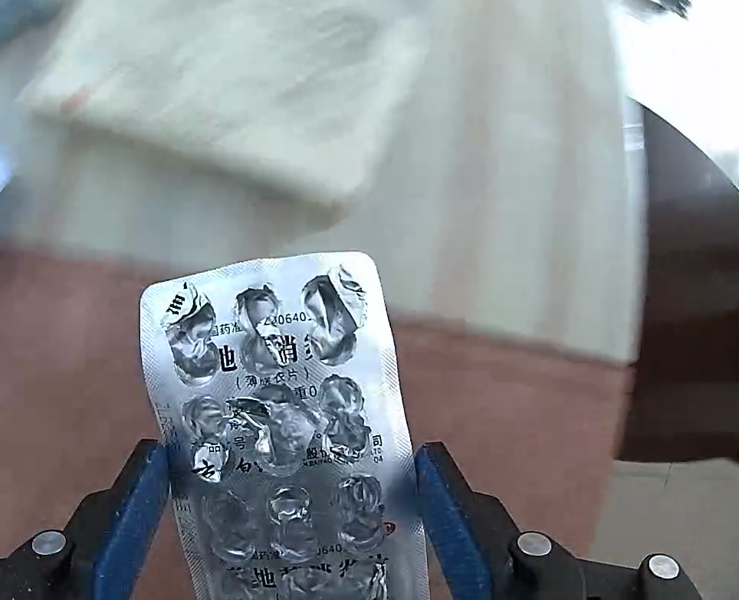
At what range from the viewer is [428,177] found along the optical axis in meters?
0.173

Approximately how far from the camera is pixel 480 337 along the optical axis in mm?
172

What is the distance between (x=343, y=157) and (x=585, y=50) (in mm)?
132

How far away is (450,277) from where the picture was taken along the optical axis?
0.172m

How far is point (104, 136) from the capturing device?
0.592ft

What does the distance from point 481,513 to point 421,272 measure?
103 mm

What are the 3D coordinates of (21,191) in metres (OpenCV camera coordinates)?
(-0.162, -0.055, 0.177)

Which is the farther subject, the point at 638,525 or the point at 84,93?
the point at 638,525

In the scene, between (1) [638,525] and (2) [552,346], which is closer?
(2) [552,346]

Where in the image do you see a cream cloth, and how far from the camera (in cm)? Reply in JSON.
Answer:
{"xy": [232, 75], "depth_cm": 17.1}

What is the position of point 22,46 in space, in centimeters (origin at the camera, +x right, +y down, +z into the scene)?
(-18.2, -14.6, 18.1)

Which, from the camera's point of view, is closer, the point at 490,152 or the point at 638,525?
the point at 490,152

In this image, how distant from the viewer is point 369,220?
0.172 metres

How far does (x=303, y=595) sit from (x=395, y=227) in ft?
0.409

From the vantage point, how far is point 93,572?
5.6cm

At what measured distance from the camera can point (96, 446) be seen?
16.8cm

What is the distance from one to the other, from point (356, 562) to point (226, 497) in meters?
0.035

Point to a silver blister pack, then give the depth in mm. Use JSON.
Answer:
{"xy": [286, 450], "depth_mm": 103}

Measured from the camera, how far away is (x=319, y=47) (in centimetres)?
16.4
